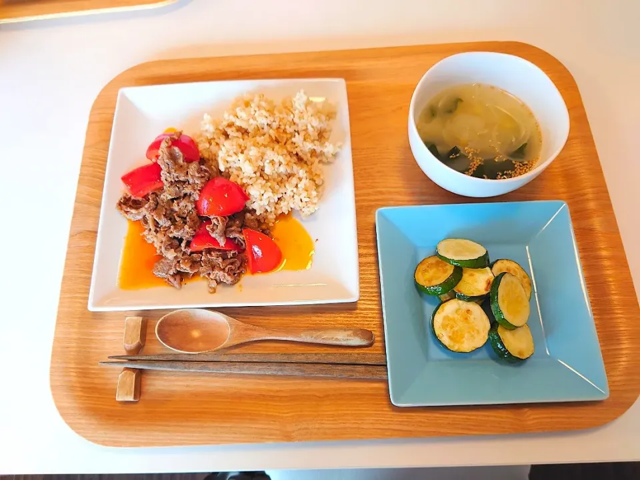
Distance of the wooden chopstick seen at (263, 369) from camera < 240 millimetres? No.
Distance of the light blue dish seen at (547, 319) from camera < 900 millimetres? Yes.
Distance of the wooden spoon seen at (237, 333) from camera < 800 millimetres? Yes.
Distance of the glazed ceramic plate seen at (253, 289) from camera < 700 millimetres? Yes.
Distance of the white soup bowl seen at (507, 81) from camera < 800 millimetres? Yes.
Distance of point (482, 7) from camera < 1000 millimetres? Yes.
